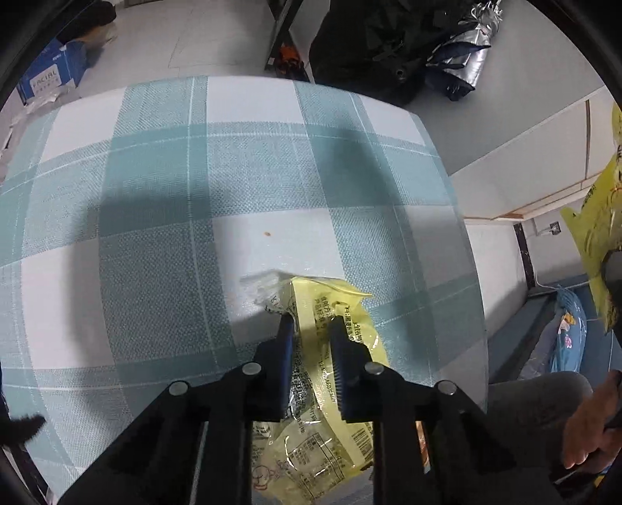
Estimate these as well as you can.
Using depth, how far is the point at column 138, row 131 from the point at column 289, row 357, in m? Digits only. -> 0.162
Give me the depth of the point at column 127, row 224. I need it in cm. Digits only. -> 10.0
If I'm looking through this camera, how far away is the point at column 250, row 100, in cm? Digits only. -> 14.4
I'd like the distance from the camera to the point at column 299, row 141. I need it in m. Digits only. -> 0.152
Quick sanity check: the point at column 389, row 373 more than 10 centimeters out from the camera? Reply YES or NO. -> NO
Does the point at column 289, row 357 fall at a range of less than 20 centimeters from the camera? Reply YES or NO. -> YES
